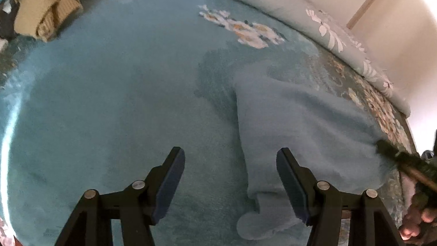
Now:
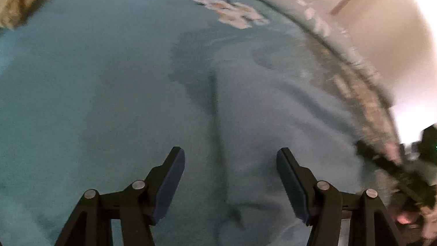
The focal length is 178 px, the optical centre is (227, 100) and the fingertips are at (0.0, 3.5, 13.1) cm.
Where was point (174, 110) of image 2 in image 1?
[198, 121]
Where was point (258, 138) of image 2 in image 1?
[274, 142]
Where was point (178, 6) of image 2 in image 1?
[199, 28]
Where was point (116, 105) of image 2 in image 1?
[145, 116]
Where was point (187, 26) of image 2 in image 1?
[208, 46]
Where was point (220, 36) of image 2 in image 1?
[240, 56]
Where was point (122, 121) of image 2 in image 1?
[150, 130]
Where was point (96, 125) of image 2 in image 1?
[126, 132]
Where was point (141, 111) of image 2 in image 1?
[168, 121]
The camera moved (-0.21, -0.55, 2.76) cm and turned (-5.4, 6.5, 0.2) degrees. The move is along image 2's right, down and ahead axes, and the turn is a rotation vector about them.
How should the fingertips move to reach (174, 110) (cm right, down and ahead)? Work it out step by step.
Match in image 1: (198, 121)
Lens distortion: small
Corrected for the turn = (198, 121) rotated by (5.4, -6.5, -0.2) degrees = (177, 105)
Disparity in y = 105 − 110 = -5 px, too small to triangulate
Estimated depth ≈ 16.9 cm
Right of the camera ≈ -5.2 cm
Down from the camera ≈ 0.9 cm
Offset = (right, down, depth) − fingertips = (-5.2, 0.9, 16.9) − (0.0, 3.5, 13.1) = (-5.2, -2.6, 3.8) cm
If I closed now, would that point be between the fingertips? no
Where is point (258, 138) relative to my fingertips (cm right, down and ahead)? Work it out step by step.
Match in image 1: (274, 142)
Lens distortion: too large to triangulate
Estimated depth ≈ 14.5 cm
Right of the camera = (x − centre x) × depth / focal length = (258 − 227) × 14.5 / 178 = 2.5 cm
Down from the camera = (y − centre y) × depth / focal length = (138 − 100) × 14.5 / 178 = 3.1 cm
Offset = (right, down, depth) − fingertips = (2.5, 3.1, 14.5) − (0.0, 3.5, 13.1) = (2.5, -0.4, 1.4) cm
If I closed now, would that point be between the fingertips? maybe
